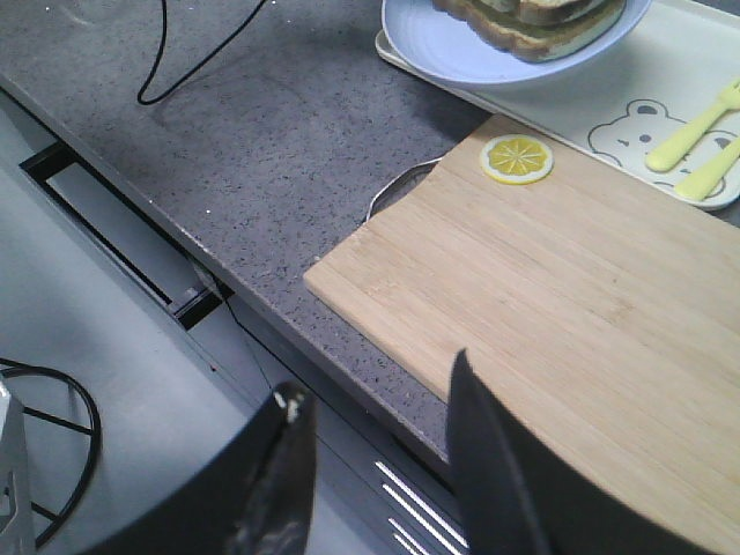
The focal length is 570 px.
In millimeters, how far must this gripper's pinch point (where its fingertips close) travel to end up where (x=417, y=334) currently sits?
265

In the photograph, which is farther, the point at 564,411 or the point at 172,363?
the point at 172,363

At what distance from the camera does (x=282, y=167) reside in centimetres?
51.4

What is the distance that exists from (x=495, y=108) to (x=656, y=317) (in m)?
0.240

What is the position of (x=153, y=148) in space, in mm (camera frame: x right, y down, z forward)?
(-202, -110, 544)

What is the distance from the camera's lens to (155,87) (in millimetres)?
604

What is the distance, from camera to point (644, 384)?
1.131 feet

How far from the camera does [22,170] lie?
0.887 meters

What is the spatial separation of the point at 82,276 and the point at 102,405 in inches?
15.38

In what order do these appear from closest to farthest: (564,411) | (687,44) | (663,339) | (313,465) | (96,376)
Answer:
(313,465)
(564,411)
(663,339)
(687,44)
(96,376)

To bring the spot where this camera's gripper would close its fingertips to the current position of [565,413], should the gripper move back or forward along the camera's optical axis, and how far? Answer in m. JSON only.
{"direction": "forward", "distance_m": 0.222}

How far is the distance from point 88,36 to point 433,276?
0.541m

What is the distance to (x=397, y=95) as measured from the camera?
56.2 centimetres

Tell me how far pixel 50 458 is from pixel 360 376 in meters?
1.120

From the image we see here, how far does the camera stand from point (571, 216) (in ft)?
1.408

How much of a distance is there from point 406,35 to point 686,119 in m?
0.264

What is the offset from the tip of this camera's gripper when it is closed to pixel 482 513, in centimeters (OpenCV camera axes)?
(1.5, 0.6, -3.0)

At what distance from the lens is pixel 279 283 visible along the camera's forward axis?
0.436m

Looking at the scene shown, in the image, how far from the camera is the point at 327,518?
1108mm

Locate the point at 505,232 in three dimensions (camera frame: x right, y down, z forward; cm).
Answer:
(10.4, -2.3, 42.5)

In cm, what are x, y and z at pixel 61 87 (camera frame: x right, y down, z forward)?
(-32.9, -19.1, 62.0)

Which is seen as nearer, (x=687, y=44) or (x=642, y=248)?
(x=642, y=248)

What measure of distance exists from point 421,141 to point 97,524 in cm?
104.2

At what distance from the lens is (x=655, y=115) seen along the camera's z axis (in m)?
0.509

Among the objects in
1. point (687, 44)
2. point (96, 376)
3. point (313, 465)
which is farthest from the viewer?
point (96, 376)

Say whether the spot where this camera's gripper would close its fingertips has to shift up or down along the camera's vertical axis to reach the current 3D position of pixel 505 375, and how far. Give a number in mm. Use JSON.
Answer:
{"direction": "down", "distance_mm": 37}

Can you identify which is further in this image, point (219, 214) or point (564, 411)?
point (219, 214)
